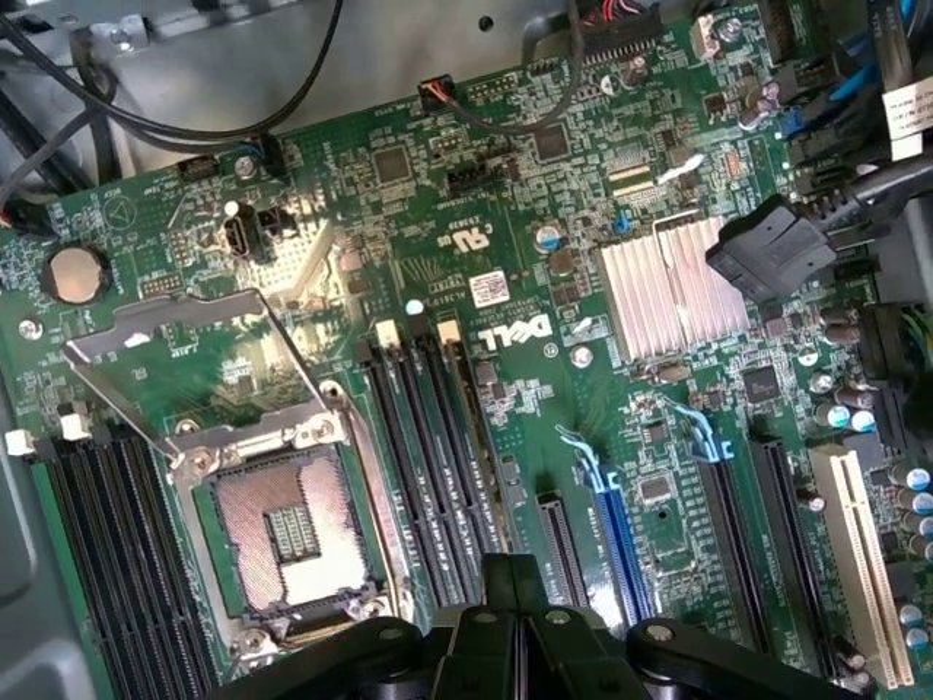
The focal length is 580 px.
Depth of the processor socket from the viewer? I need it in cm. -> 21.7 cm
To grasp the processor socket, what opening width is needed? I need it in cm. -> 4.9 cm
How far from the camera would you say the motherboard is? I need it in cm. -> 21.2 cm
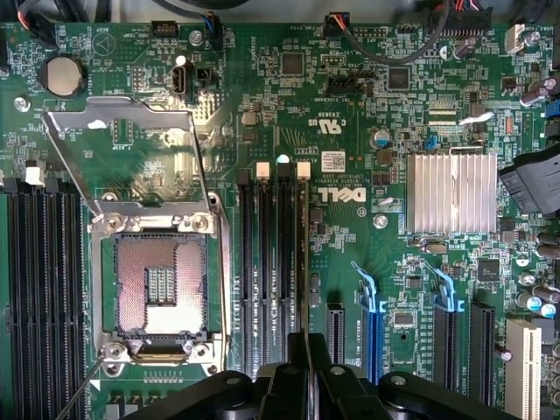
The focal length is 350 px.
Depth of the CPU socket from the viewer? I need it in cm. -> 19.1 cm
To grasp the CPU socket, what opening width is needed? I need it in cm. -> 4.9 cm
